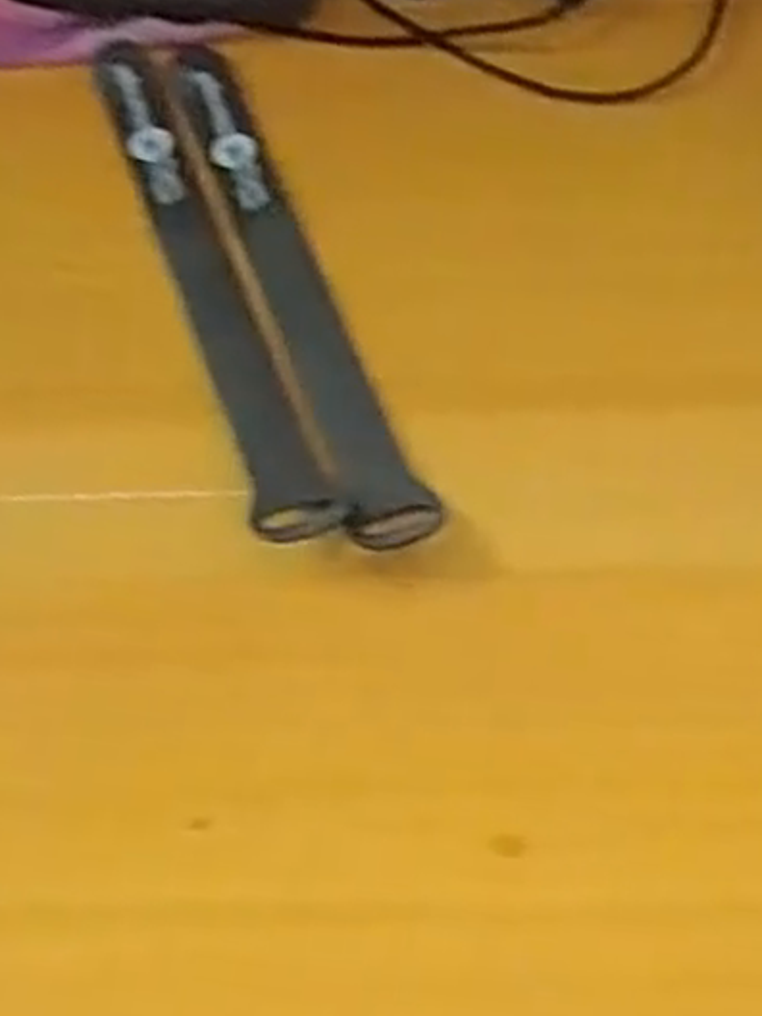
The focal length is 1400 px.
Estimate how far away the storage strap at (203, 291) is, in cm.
42.2
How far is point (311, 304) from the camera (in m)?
0.419
